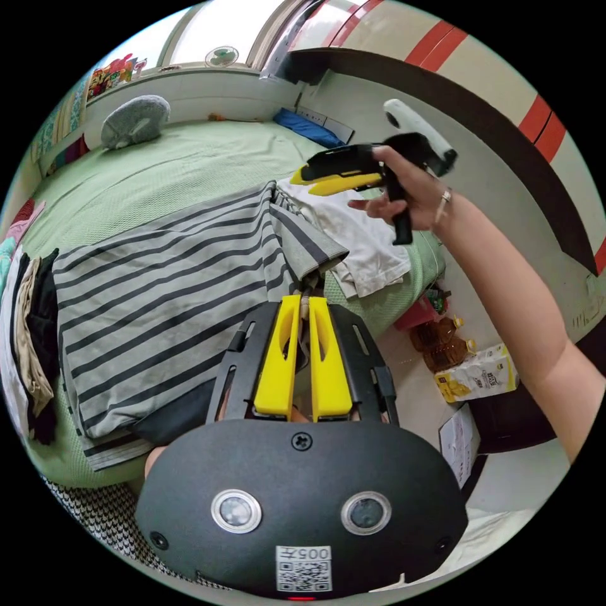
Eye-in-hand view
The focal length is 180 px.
In this image, the depth of the point at 421,355 is roughly 104.7 centimetres.
In this image, the depth of the point at 160,243 is roughly 24.0 centimetres.
In this image, the depth of the point at 351,303 is roughly 33.3 centimetres.
In this image, the depth of the point at 203,274 is roughly 25.4 centimetres.
In this image, the depth of the point at 204,212 is roughly 30.5 centimetres.
In this image, the depth of the point at 182,374 is roughly 19.0 centimetres.
The distance from the point at 203,274 to the point at 421,355 is 131.4 centimetres.
